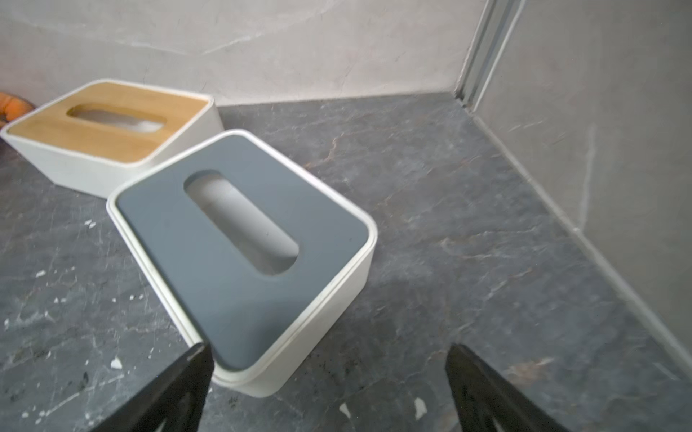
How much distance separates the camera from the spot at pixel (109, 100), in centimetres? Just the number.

28.0

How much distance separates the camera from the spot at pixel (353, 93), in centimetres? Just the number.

41.9

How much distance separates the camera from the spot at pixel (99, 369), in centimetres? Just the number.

16.7

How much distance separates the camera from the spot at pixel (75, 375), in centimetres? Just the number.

16.5

